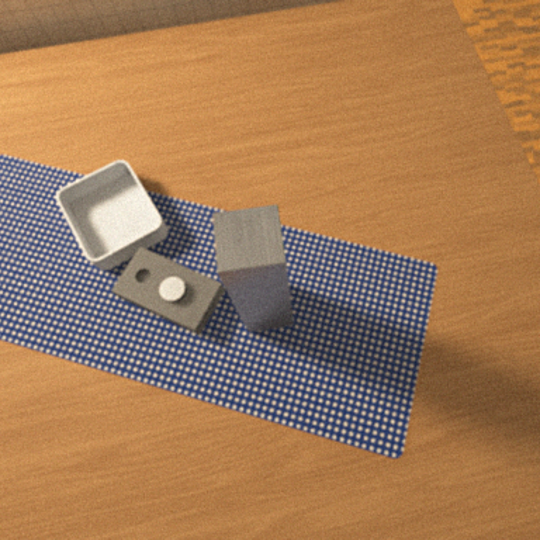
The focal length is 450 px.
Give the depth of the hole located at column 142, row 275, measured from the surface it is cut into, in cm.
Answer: Around 0.7 centimetres.
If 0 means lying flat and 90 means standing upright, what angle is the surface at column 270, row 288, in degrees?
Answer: Around 90 deg.
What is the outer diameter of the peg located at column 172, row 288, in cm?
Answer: Around 3.0 centimetres.
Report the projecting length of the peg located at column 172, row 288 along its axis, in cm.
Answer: Around 0.9 centimetres.
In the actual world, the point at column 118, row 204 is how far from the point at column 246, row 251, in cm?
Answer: Around 33.0 centimetres.
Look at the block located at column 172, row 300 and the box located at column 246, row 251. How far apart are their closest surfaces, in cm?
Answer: Around 2.4 centimetres.
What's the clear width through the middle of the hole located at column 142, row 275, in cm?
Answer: Around 1.9 centimetres.
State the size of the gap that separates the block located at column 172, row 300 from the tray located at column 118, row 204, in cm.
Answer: Around 0.8 centimetres.
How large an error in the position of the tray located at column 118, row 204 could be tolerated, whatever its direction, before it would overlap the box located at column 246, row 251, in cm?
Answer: Around 13.1 centimetres.
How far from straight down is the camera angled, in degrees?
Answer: Around 22 deg.
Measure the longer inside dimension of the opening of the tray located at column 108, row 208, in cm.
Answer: Around 11.8 centimetres.
